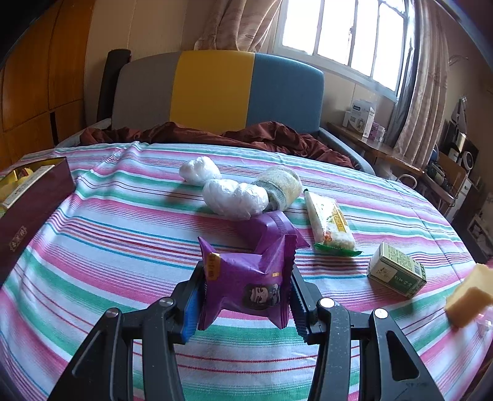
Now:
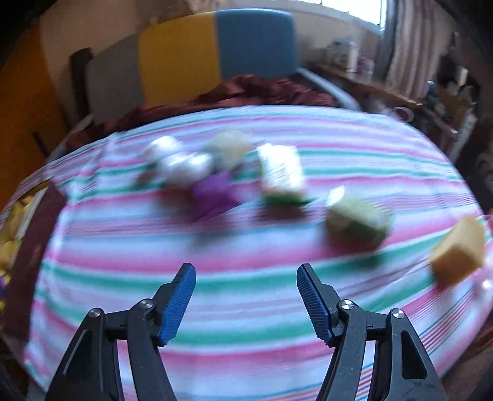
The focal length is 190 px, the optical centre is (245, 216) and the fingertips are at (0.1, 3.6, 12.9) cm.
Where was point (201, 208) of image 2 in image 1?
[260, 244]
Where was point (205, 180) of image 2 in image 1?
[262, 215]
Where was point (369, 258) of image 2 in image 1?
[405, 306]
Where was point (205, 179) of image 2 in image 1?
[260, 214]
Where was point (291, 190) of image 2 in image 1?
[344, 241]
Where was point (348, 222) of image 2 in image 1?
[394, 273]
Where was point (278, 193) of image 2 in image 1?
[331, 243]
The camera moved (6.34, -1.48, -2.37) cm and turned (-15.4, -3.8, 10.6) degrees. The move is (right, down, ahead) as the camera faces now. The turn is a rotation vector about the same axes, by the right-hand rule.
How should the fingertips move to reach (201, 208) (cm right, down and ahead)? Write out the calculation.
In image 1: (260, 244)
Lens distortion: small
With the camera's turn undone = (260, 244) rotated by (15.4, 3.8, -10.6) degrees = (273, 188)
Parallax in x = 273 - 201 = 72 px
Pixels from centre = 273 - 245 = 28 px
Depth = (focal length * move right - pixels from centre * move ahead) / parallax = (190 * 6.34 - 28 * (-2.37)) / 72 = (1204.6 - (-66.36)) / 72 = 1270.96 / 72 = 17.7 cm
Right of the camera = (x - centre x) * depth / focal length = (201 - 245) * 17.7 / 190 = -4.1 cm
Down from the camera = (y - centre y) * depth / focal length = (208 - 216) * 17.7 / 190 = -0.7 cm
From the fingertips = (right, down, depth) - fingertips = (-4.1, -0.7, 17.7) - (0.1, 3.6, 12.9) = (-4.2, -4.3, 4.8) cm
Between the fingers? no
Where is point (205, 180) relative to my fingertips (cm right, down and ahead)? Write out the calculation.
In image 1: (262, 215)
Lens distortion: small
With the camera's turn undone = (262, 215) rotated by (15.4, 3.8, -10.6) degrees = (270, 158)
Parallax in x = 270 - 205 = 65 px
Pixels from centre = 270 - 245 = 25 px
Depth = (focal length * move right - pixels from centre * move ahead) / parallax = (190 * 6.34 - 25 * (-2.37)) / 65 = (1204.6 - (-59.25)) / 65 = 1263.85 / 65 = 19.4 cm
Right of the camera = (x - centre x) * depth / focal length = (205 - 245) * 19.4 / 190 = -4.1 cm
Down from the camera = (y - centre y) * depth / focal length = (180 - 216) * 19.4 / 190 = -3.7 cm
From the fingertips = (right, down, depth) - fingertips = (-4.1, -3.7, 19.4) - (0.1, 3.6, 12.9) = (-4.2, -7.3, 6.5) cm
Between the fingers? no
